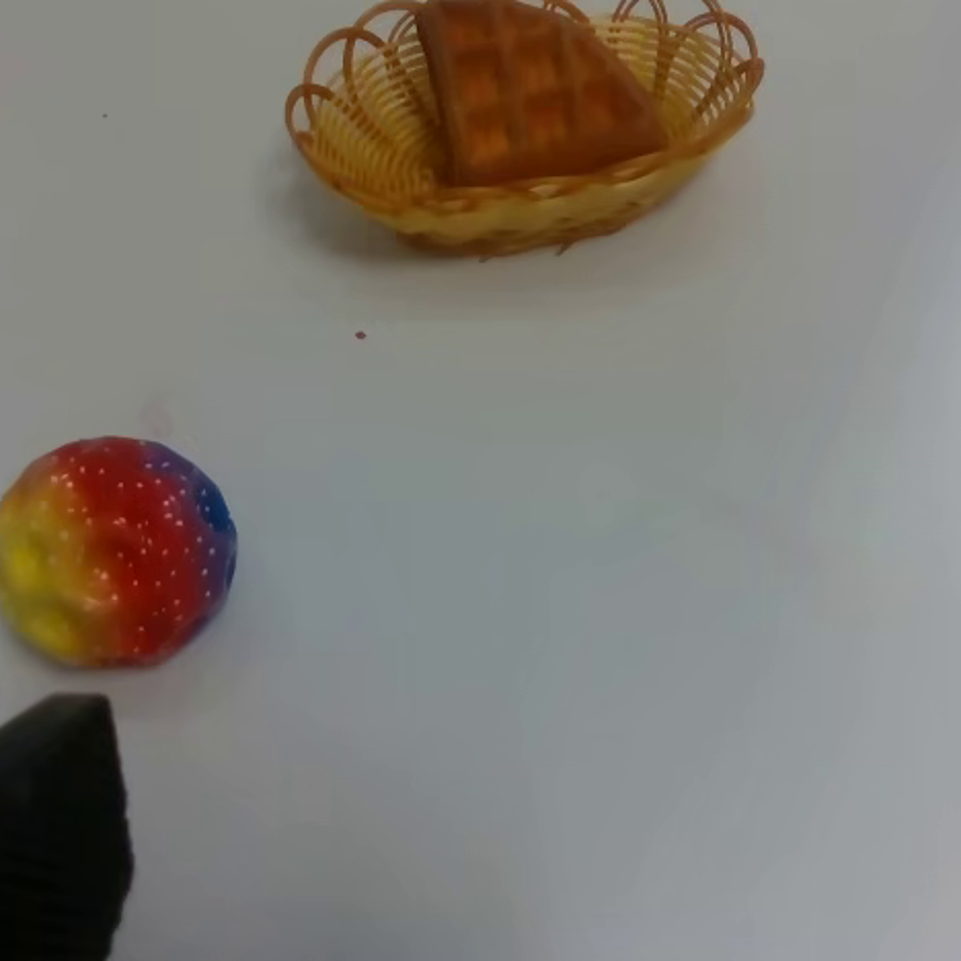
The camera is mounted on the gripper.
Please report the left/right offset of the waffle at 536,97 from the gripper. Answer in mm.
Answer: Should be 13 mm to the left.
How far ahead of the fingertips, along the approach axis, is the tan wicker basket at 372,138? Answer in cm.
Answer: Around 39.1 cm to go.
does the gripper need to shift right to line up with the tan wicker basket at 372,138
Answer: No
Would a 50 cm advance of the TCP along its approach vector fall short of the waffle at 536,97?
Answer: No
